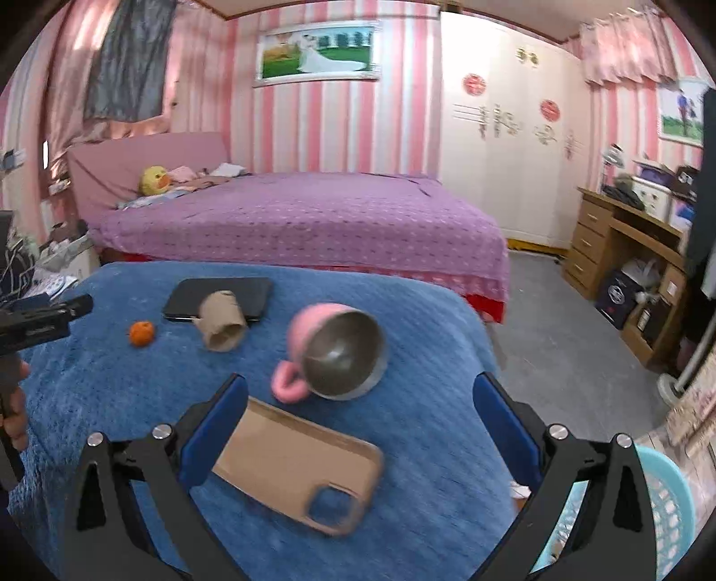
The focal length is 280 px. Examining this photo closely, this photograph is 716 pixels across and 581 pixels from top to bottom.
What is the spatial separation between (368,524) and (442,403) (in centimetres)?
12.1

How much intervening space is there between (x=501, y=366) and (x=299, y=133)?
2746 millimetres

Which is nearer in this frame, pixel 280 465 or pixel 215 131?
pixel 280 465

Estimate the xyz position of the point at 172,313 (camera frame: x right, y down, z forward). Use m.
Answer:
(-0.246, 0.026, 0.303)

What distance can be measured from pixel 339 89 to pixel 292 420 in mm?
2967

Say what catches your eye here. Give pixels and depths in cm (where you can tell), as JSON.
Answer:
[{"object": "cup", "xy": [317, 335]}, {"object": "purple bed", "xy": [304, 219], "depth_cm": 92.5}, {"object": "mug", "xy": [336, 352], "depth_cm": 27.2}, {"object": "light blue plastic basket", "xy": [662, 505]}, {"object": "phone case", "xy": [297, 467], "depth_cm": 16.4}, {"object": "wooden desk", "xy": [627, 250]}]

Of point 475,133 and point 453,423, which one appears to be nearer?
point 453,423

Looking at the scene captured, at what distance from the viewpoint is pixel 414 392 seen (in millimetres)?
228

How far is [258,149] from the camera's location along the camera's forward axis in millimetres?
2576

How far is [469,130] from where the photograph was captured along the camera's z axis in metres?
1.819

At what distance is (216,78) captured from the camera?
6.809 ft

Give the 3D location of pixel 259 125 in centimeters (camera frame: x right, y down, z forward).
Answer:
(-107.5, -181.4, 244.2)

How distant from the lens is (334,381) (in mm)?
237

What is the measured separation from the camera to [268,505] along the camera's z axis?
135 millimetres

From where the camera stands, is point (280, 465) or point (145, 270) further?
point (145, 270)

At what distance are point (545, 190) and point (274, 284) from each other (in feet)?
8.423

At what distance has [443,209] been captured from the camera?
98.7 cm

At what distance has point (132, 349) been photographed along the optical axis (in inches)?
9.90
